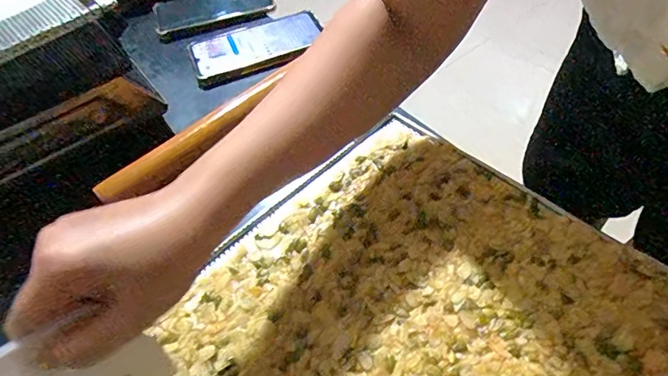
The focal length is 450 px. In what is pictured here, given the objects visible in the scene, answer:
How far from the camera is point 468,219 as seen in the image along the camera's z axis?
1.240 ft

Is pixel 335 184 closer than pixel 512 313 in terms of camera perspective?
No

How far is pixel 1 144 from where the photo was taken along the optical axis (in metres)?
0.395

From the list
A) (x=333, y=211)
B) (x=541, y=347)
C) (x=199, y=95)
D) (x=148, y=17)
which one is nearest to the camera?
(x=541, y=347)

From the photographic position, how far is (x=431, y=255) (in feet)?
1.184

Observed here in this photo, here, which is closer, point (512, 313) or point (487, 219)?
point (512, 313)

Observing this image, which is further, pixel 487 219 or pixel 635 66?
pixel 487 219

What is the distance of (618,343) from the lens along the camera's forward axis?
307 millimetres

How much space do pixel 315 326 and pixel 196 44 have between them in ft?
1.316

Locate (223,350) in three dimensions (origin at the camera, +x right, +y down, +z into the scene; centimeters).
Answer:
(-8.0, 11.9, 33.5)

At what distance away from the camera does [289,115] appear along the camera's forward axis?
0.303 meters

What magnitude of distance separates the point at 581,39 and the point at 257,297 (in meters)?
0.520

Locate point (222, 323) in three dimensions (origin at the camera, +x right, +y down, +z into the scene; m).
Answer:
(-0.085, 0.103, 0.348)

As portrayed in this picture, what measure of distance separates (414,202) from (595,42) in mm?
375

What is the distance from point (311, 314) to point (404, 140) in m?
0.194

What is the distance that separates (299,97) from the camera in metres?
0.308

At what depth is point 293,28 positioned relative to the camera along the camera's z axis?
56.2cm

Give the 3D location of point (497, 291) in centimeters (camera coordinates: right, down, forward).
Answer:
(12.5, 7.9, 33.8)

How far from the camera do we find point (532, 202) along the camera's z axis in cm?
38.0

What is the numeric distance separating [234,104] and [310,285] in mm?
207

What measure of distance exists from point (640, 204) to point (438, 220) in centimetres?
39.9

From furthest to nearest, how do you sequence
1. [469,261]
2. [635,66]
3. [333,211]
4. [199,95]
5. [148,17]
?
[148,17] > [199,95] > [333,211] > [469,261] > [635,66]

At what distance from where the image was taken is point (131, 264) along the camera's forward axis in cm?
24.7
